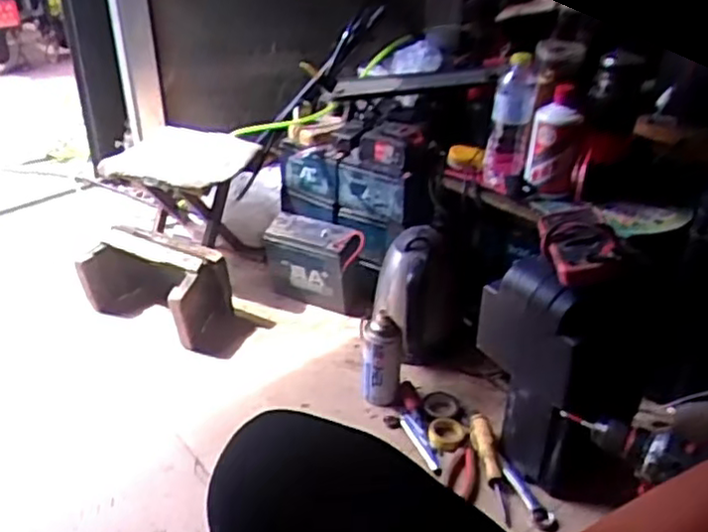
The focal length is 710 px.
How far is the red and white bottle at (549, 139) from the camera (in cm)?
121.7
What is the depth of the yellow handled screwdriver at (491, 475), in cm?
108.6
